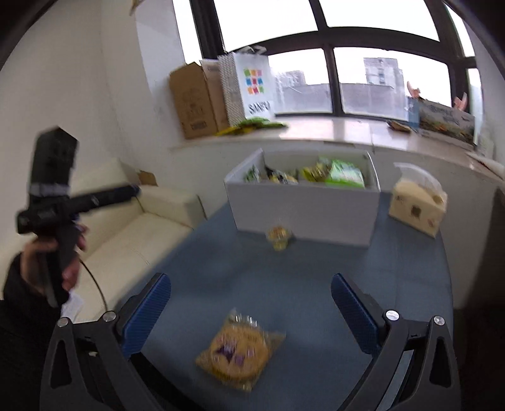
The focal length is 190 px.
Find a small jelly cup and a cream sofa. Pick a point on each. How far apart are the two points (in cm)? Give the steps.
Small jelly cup: pixel (278, 237), depth ~ 34.8 cm
Cream sofa: pixel (135, 233), depth ~ 101.6 cm
Gap in the image plane ~ 73.1 cm
Depth gap = 101.6 - 34.8 = 66.8 cm
Total distance = sqrt(gap in the image plane**2 + depth gap**2) = sqrt(73.1**2 + 66.8**2) = 99.0 cm
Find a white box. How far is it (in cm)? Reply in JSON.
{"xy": [302, 208], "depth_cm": 33.0}
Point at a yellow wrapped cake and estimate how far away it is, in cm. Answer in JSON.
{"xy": [241, 349], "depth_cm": 20.1}
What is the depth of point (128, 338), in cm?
5.7
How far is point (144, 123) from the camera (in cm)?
87.8
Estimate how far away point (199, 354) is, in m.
0.216
